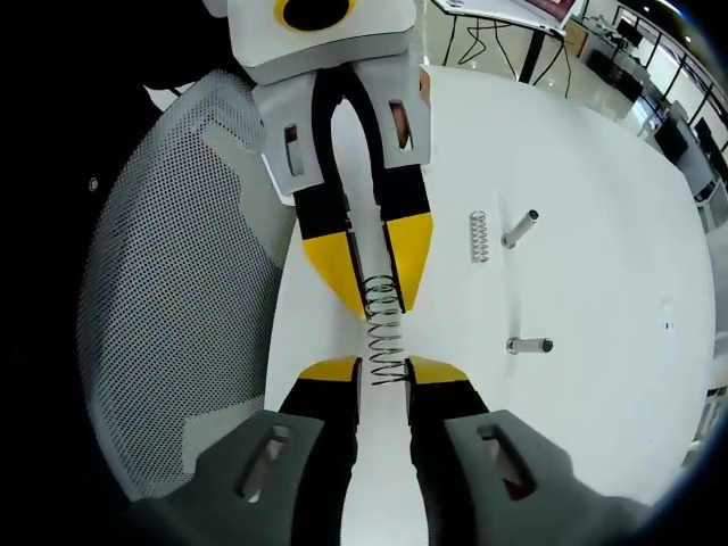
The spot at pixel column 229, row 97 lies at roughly 17.4 cm from the camera.
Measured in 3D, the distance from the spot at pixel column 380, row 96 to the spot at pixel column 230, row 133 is 19.3 cm.
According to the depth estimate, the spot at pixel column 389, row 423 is 17.4 cm from the camera.
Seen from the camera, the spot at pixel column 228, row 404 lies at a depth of 18.0 cm.
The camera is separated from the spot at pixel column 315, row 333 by 20.9 cm.
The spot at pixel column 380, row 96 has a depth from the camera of 8.4 cm.
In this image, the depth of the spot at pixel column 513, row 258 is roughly 22.0 cm.
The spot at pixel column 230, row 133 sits 19.0 cm from the camera.
